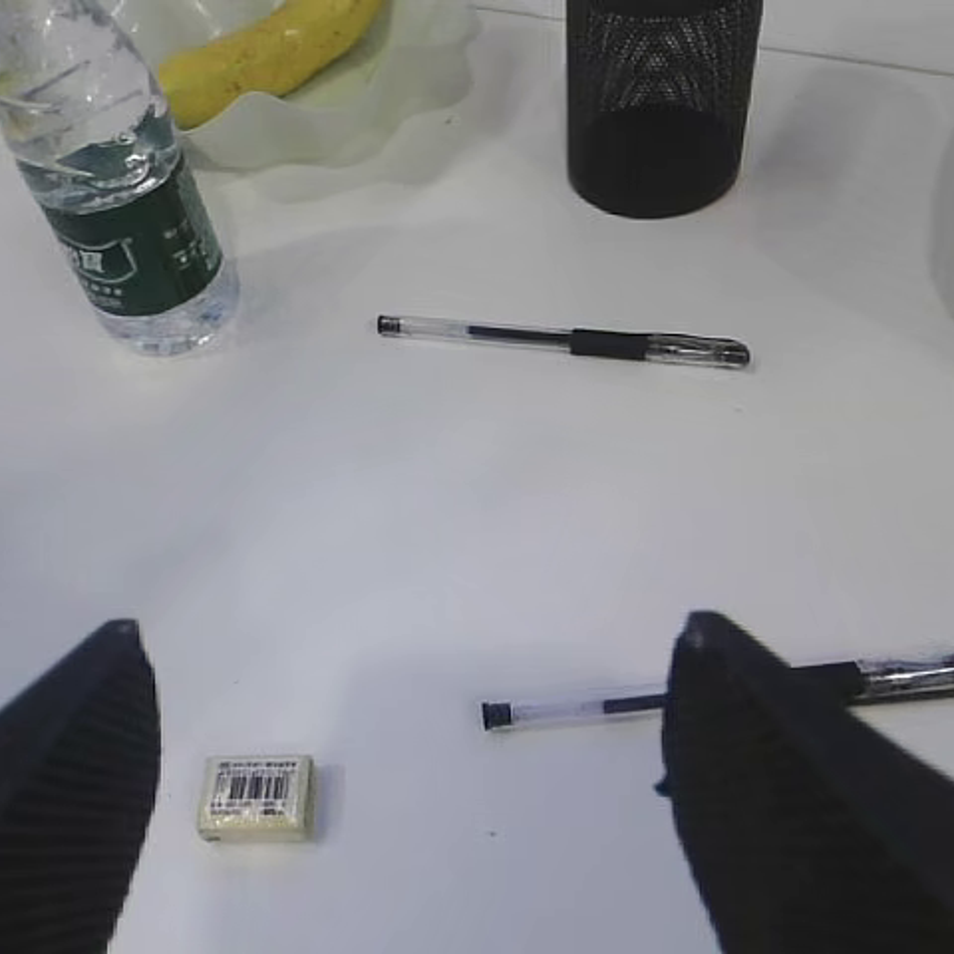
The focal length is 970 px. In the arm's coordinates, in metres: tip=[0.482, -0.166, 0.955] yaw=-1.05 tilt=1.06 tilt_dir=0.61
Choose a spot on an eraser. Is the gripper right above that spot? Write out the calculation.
Eraser: at (259, 794)
Spot straight below the gripper: (493, 921)
Error right in the image ≈ -0.066 m
Error up in the image ≈ 0.034 m
Image right, in the arm's axes = (cos(yaw), sin(yaw)) = (cos(-1.05), sin(-1.05)) = (0.498, -0.867)
Image up, in the arm's axes = (-sin(yaw), cos(yaw)) = (0.867, 0.498)
Move = error right × image right + error up × image up = -0.066 × (0.498, -0.867) + 0.034 × (0.867, 0.498) = (-0.003, 0.074) m
Goal = tip + move = (0.482, -0.166) + (-0.003, 0.074) = (0.479, -0.092) m
Distance to move = √((-0.003)² + 0.074²) = 0.074 m
Lined up (within 0.02 m)? 0.074 ≥ 0.02, so no
